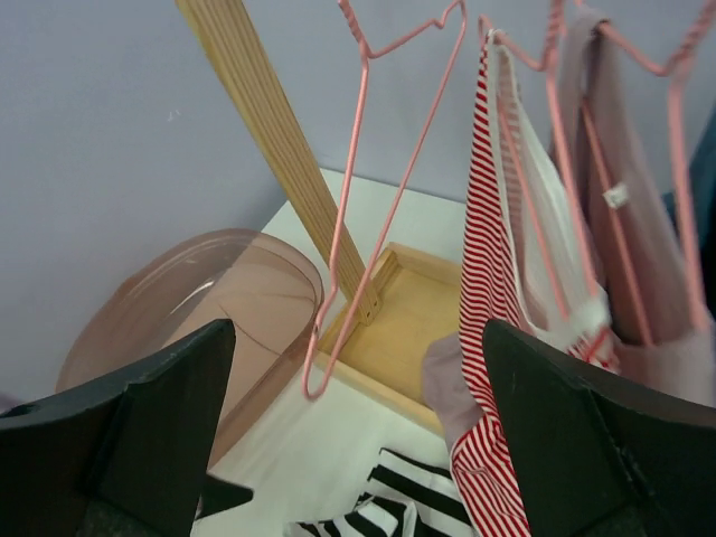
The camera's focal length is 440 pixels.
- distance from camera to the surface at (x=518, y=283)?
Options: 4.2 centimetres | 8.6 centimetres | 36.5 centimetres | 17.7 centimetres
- 36.5 centimetres
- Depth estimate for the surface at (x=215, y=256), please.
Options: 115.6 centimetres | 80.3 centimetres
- 80.3 centimetres
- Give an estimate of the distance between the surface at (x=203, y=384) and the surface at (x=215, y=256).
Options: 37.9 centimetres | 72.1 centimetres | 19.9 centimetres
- 72.1 centimetres
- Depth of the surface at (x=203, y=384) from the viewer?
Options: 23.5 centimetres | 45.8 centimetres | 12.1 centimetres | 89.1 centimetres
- 12.1 centimetres
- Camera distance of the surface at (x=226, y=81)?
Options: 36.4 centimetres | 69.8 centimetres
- 36.4 centimetres
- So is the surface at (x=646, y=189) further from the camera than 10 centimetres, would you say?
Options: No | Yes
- Yes
